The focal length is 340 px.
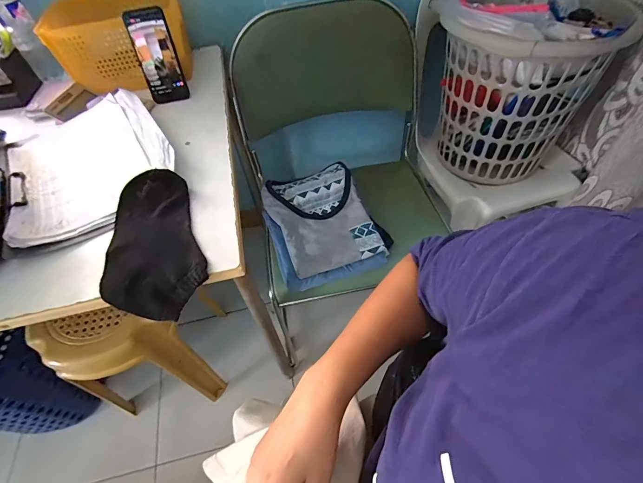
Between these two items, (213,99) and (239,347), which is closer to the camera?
(213,99)

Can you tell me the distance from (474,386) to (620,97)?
0.900 metres

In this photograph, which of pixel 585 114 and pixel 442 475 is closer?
pixel 442 475

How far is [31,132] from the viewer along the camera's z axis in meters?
0.700

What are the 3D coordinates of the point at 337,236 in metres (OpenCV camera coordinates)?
(0.034, -0.010, 0.724)

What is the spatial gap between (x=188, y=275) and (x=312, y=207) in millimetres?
383

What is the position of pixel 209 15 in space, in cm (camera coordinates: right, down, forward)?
(-26.6, -53.7, 81.2)

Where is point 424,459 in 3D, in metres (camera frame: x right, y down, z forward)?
(0.070, 0.147, 0.231)

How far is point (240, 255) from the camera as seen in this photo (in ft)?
1.524

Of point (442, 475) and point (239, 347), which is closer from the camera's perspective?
point (442, 475)

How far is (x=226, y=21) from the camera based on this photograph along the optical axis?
2.712 ft

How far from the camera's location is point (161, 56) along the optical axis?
2.209 feet

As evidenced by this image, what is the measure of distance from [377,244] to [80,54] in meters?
0.704

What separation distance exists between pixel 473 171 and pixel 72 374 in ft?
3.365

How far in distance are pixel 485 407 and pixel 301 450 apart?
144 millimetres

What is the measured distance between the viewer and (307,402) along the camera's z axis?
296 millimetres

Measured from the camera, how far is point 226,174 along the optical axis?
562mm

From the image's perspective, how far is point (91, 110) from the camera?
0.665 m

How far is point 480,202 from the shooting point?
2.820 ft

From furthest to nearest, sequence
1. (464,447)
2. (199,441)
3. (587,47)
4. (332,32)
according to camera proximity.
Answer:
(199,441) → (332,32) → (587,47) → (464,447)

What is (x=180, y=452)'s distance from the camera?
0.939m

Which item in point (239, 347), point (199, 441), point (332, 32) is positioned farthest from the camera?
point (239, 347)

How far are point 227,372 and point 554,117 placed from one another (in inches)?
47.40
